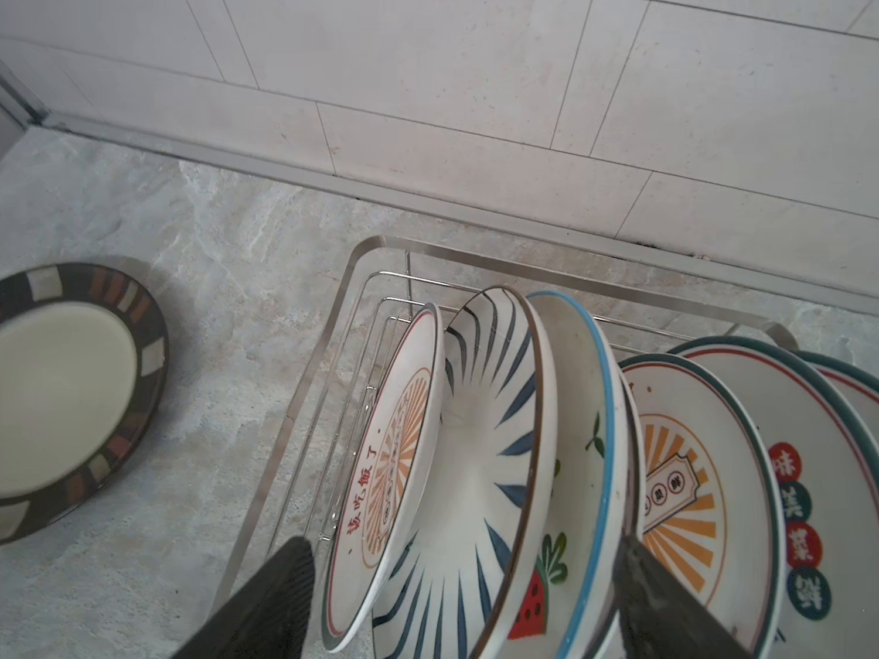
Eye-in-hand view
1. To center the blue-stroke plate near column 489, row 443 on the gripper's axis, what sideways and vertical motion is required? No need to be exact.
Shift 2 cm right and 4 cm down.
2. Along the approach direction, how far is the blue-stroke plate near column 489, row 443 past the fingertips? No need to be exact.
Approx. 9 cm.
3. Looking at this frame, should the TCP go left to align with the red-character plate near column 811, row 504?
no
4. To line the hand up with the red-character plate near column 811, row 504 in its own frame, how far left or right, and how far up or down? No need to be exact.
It's 16 cm right and 5 cm down.
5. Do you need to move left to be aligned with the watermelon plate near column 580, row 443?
no
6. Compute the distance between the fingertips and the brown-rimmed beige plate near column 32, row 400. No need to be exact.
43 cm from the fingertips.
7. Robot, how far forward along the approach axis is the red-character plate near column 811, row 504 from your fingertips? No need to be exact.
6 cm in the pointing direction.
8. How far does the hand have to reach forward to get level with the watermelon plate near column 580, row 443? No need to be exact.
Still 6 cm.
